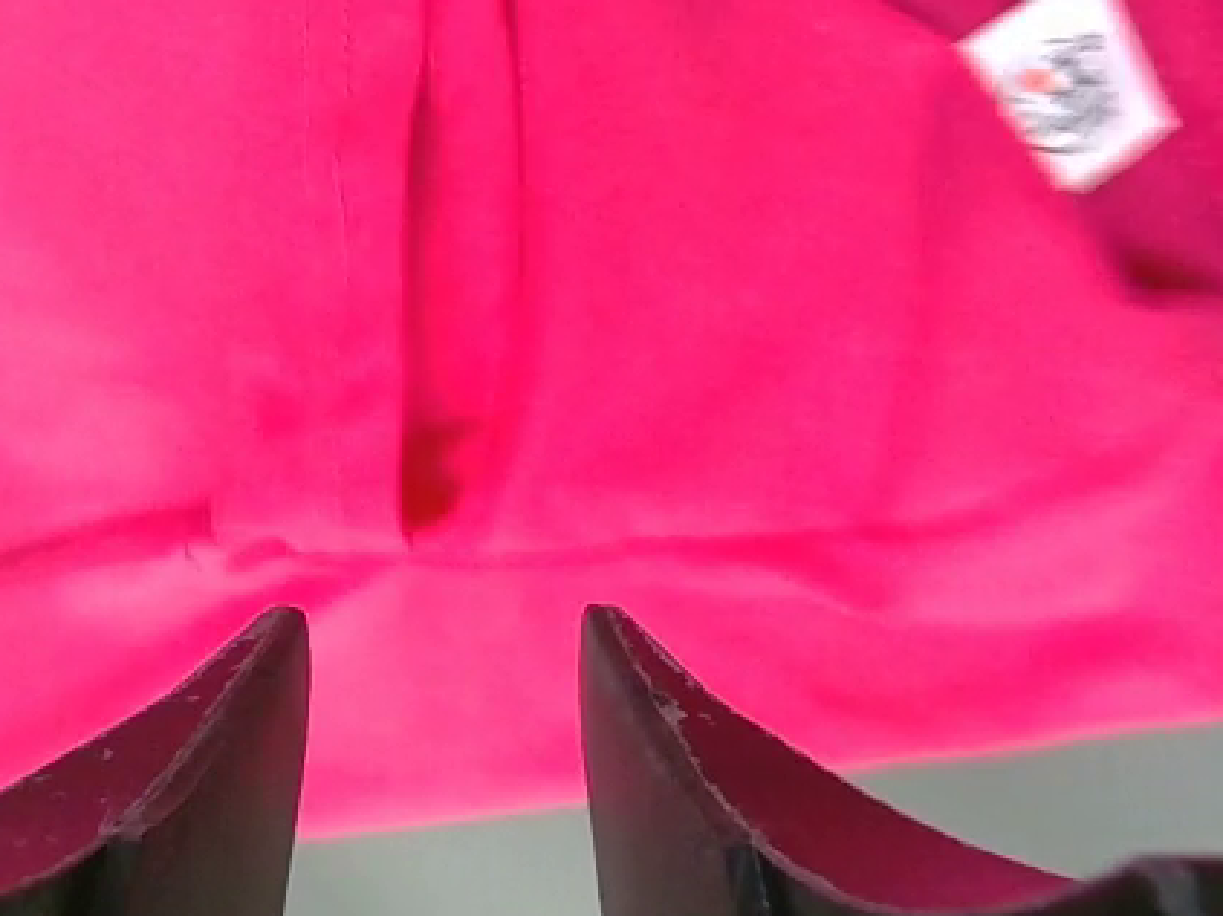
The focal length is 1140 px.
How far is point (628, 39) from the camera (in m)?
0.17
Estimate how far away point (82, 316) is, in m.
0.25
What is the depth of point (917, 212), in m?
0.17
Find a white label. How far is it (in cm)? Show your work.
Location: (1071, 73)
Endpoints: (1026, 2), (1132, 160)
Size in pixels = √((1132 - 1026)² + (160 - 2)²) = 190 px
True size ≈ 2.7 cm
Depth = focal length × true size / size in pixels = 1140 × 2.7 / 190 = 16.2 cm
